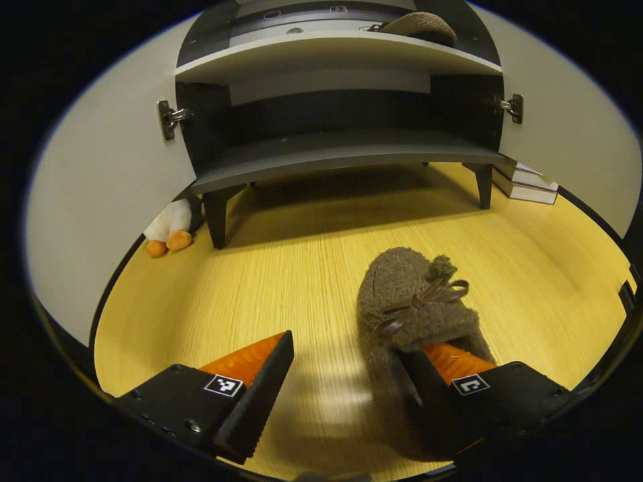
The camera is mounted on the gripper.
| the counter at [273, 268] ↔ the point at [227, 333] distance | 0.109 meters |
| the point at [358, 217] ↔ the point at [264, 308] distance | 0.206 meters |
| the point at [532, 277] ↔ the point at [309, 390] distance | 0.312 meters |
